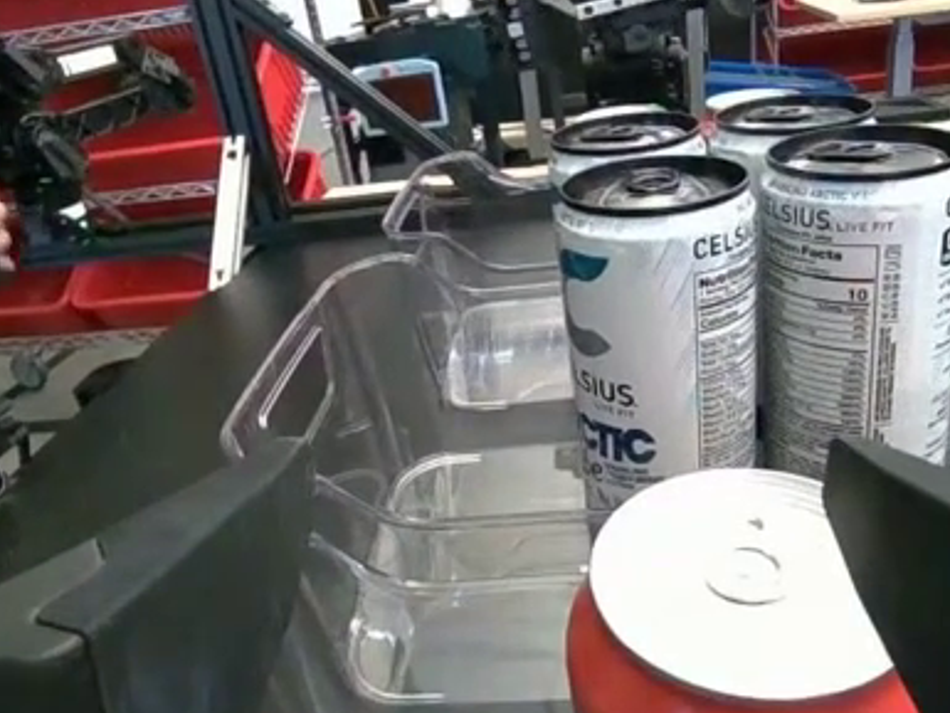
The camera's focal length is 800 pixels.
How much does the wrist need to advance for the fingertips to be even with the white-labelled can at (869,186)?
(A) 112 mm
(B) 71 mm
A
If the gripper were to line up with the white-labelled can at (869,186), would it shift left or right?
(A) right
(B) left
A
